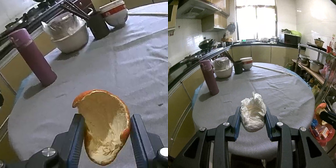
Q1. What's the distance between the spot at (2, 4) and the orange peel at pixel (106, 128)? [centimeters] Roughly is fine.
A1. approximately 160cm

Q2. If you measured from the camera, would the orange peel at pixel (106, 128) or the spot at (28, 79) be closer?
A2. the orange peel at pixel (106, 128)

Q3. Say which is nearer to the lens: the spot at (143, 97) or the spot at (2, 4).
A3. the spot at (143, 97)

